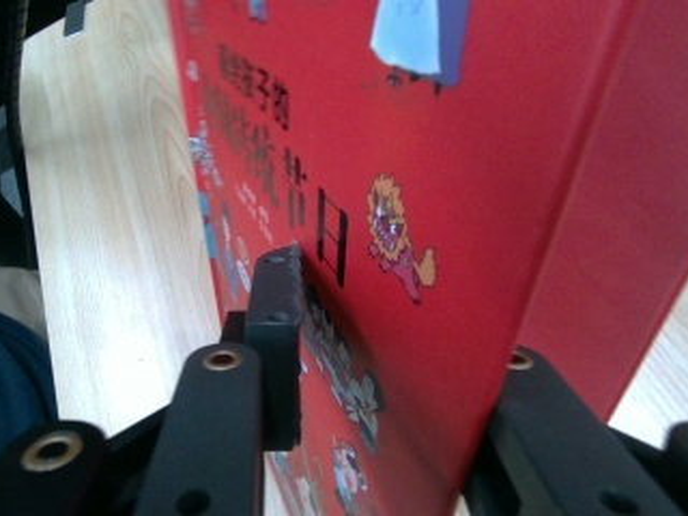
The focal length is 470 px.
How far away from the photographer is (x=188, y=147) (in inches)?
13.49

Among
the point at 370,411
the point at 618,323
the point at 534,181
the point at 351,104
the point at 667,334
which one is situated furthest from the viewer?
the point at 667,334

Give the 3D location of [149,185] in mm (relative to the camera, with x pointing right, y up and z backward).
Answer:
(-145, 54, -336)

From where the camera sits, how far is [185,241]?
0.311 metres

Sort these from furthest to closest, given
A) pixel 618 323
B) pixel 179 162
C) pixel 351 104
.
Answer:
pixel 179 162 → pixel 618 323 → pixel 351 104

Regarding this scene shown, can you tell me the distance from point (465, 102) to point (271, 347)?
47 mm

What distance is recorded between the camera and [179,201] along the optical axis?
0.325 meters

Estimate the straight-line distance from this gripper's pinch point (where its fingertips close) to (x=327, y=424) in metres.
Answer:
0.041

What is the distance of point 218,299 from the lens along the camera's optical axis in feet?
0.866

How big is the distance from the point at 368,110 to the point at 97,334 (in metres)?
0.295

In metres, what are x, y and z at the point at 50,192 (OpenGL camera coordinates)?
(-0.237, 0.053, -0.355)

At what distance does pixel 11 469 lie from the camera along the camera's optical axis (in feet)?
0.159

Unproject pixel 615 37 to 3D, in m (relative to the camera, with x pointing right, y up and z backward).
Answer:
(0.020, 0.016, -0.036)

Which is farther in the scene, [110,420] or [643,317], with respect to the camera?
[110,420]

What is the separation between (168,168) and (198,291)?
0.346ft

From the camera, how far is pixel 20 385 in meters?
0.304

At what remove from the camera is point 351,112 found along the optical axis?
0.068 metres

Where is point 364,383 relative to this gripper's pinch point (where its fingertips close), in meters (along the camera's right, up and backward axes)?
(0.006, -0.017, 0.025)

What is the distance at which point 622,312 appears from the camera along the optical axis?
0.107 m

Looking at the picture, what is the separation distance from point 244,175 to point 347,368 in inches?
3.30

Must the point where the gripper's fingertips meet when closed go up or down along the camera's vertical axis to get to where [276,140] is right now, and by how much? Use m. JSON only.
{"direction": "up", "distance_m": 0.031}

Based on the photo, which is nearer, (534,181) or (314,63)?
(534,181)

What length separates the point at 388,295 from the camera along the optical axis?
7.3 cm

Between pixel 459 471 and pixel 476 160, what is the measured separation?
44 millimetres

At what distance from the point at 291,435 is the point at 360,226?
0.123 feet

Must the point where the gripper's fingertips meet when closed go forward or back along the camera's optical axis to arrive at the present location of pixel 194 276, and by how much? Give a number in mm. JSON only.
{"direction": "forward", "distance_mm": 187}

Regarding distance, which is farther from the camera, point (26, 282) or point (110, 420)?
point (26, 282)
